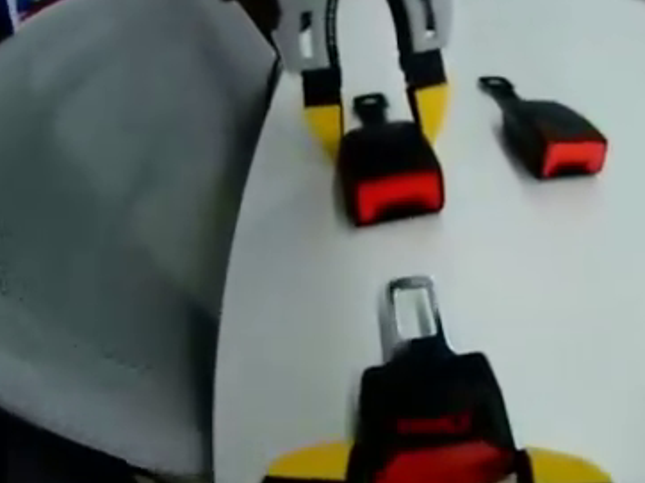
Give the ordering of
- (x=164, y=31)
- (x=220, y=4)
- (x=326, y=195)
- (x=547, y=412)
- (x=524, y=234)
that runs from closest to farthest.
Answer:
1. (x=547, y=412)
2. (x=524, y=234)
3. (x=326, y=195)
4. (x=164, y=31)
5. (x=220, y=4)

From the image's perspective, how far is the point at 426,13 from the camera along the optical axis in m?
0.175

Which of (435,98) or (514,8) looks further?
(514,8)

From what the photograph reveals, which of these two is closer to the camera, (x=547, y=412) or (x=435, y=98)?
(x=547, y=412)

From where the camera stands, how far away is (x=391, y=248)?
0.614 ft

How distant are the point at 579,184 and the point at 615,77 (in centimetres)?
24.7

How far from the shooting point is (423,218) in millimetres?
197

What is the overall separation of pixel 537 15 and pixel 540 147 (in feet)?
1.720

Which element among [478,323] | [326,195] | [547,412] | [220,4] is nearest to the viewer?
[547,412]

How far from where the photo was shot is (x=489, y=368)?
117mm

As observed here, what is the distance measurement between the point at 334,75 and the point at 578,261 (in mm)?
164

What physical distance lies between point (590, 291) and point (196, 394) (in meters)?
0.197

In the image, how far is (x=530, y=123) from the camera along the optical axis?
0.651ft

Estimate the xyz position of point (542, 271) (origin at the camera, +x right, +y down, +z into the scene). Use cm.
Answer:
(10.4, 1.3, 15.6)

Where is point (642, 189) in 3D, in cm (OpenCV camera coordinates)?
(20.2, -4.2, 17.8)

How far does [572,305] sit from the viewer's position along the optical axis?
0.140m

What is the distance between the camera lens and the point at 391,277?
17.5 centimetres

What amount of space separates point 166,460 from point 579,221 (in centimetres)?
23.8

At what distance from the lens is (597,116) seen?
244mm

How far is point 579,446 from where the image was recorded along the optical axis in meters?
0.100

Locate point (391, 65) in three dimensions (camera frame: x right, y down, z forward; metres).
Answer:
(0.061, -0.187, 0.362)

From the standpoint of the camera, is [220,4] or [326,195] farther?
[220,4]

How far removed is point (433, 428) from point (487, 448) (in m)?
0.018
